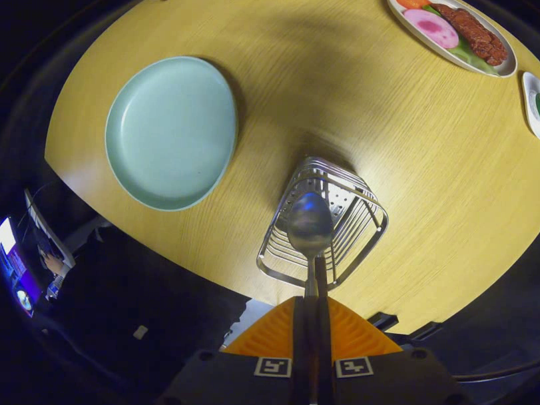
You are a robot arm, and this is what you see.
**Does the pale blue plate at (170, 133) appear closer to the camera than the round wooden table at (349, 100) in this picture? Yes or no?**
no

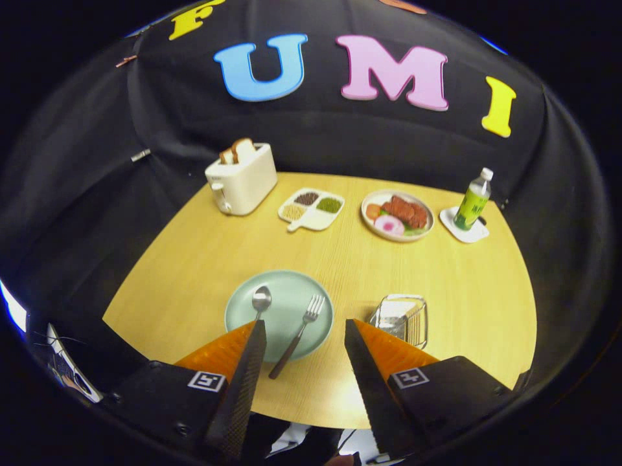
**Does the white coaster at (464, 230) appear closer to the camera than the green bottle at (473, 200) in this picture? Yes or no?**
no

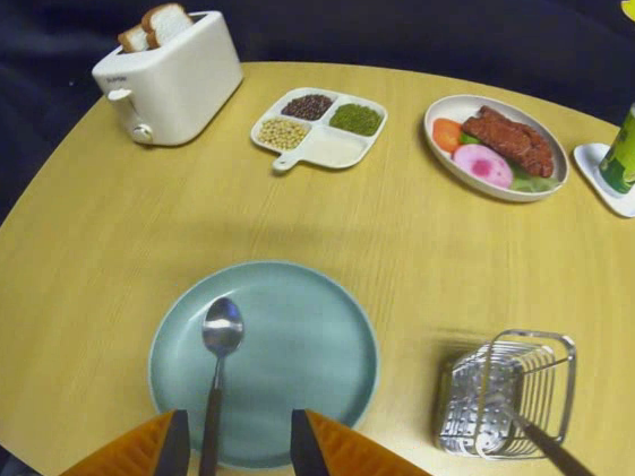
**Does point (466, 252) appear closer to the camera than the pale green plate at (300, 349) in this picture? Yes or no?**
no

